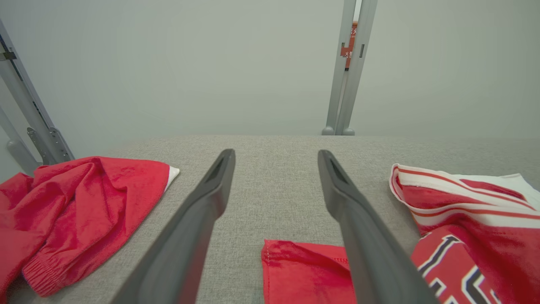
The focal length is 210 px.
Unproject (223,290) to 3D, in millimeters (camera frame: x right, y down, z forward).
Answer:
(-38, 119, 163)

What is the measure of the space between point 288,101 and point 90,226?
1.850ft

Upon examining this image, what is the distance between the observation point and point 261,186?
26.3 cm

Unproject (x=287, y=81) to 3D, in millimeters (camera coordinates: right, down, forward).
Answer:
(51, -189, 623)

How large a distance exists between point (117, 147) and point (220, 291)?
0.351 metres

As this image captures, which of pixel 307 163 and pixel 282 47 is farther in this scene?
pixel 282 47

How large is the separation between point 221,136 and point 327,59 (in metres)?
0.395

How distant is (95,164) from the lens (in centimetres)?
25.0

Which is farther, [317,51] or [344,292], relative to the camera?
[317,51]

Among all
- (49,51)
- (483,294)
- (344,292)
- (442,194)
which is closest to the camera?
(483,294)

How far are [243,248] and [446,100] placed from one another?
0.758 meters

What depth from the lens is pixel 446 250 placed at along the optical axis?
14.7 cm

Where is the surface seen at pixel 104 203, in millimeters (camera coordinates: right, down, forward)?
(-173, 62, 208)

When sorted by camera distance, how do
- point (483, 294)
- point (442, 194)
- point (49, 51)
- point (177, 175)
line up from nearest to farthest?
point (483, 294)
point (442, 194)
point (177, 175)
point (49, 51)

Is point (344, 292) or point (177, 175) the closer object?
point (344, 292)

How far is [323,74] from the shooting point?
610mm

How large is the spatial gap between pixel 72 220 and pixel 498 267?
364mm

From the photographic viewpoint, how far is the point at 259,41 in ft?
1.867

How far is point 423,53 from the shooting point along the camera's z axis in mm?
564

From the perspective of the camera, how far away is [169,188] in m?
0.264

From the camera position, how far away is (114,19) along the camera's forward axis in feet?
1.789

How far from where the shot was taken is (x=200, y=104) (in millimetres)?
669

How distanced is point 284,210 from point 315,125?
507mm
